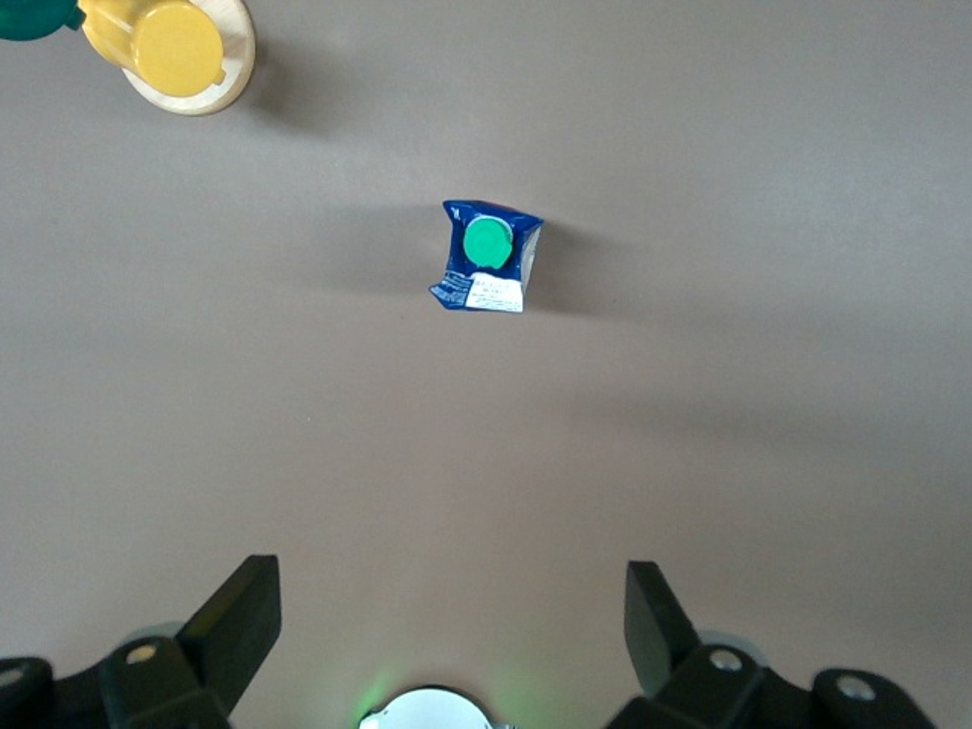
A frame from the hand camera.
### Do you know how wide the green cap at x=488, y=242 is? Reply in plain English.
Something like 31 mm.

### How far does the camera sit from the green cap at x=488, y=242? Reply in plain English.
I'd estimate 382 mm.

